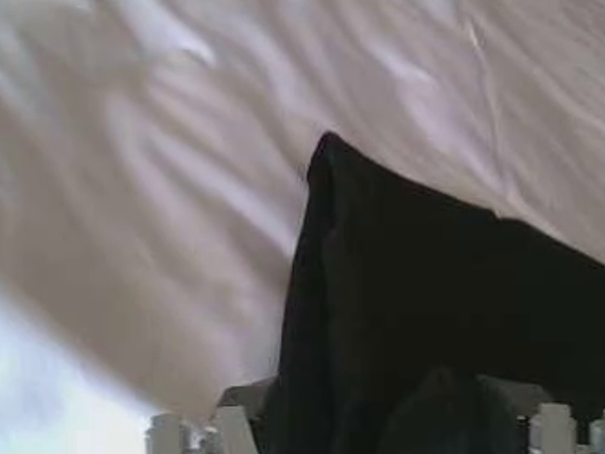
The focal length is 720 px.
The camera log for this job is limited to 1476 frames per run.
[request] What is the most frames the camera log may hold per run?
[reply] 1476 frames
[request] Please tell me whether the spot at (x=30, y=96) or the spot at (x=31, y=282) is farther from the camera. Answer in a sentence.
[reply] Between the spot at (x=30, y=96) and the spot at (x=31, y=282), the more distant from the lens is the spot at (x=30, y=96).
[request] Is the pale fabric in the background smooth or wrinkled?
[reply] Wrinkled
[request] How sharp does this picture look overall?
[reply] It looks rather soft and grainy, with little fine detail.
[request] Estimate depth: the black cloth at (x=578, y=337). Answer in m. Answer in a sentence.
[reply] The range from the camera to the black cloth at (x=578, y=337) is 0.383 m.
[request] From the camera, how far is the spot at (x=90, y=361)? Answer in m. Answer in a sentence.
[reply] The distance between the lens and the spot at (x=90, y=361) is 0.240 m.
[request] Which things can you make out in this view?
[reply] A black cloth, a pale wrinkled fabric, and parts of the gripper along the bottom edge.
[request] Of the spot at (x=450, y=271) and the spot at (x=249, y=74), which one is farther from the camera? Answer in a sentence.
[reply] Comparing the spot at (x=450, y=271) and the spot at (x=249, y=74), the more distant object is the spot at (x=249, y=74).
